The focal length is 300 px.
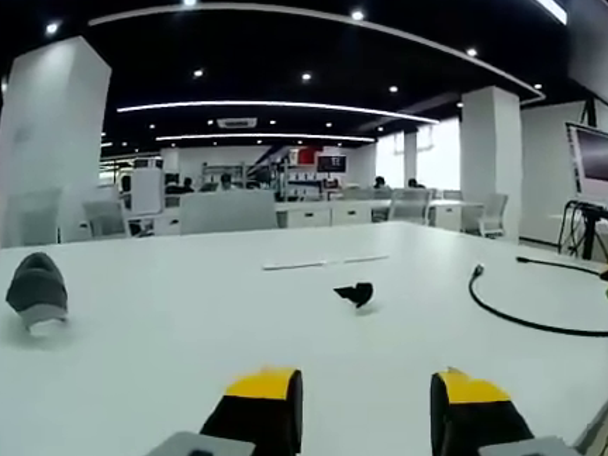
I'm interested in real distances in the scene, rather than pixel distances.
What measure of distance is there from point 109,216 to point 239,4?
7.144ft

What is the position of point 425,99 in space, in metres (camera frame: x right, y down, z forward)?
(2.235, -2.496, 4.965)

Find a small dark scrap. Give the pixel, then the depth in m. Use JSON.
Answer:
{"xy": [355, 294], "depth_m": 0.397}

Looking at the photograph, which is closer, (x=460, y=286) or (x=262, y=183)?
(x=460, y=286)

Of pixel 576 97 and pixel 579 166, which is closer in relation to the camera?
pixel 579 166

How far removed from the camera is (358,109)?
17.388ft

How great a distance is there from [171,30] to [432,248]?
11.843ft

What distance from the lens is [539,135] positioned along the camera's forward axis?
3917mm

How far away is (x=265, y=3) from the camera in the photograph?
7.351ft

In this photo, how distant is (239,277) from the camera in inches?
22.49

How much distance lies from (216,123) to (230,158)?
0.832m

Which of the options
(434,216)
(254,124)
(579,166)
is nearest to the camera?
(579,166)

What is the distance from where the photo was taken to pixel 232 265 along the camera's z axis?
66.1cm

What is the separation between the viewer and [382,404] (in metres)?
0.202

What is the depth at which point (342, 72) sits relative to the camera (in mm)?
4232

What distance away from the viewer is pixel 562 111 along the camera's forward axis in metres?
3.356

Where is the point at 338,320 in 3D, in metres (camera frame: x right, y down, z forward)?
(0.042, 0.119, 0.371)

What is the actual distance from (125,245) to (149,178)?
164.0 centimetres

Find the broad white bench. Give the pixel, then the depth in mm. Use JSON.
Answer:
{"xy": [171, 306], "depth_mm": 424}
